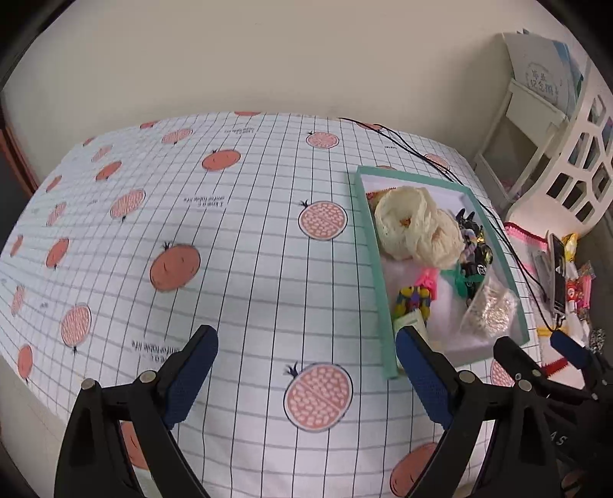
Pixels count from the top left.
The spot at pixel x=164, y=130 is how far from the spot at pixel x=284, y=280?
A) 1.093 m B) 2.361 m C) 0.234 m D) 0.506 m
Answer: D
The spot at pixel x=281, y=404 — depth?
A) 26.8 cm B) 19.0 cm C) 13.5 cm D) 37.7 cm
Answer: B
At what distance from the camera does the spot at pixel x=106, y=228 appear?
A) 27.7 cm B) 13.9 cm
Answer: A
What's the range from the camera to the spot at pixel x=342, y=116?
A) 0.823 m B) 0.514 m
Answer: B
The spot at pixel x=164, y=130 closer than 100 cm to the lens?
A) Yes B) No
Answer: A
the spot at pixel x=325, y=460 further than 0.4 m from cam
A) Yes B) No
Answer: B
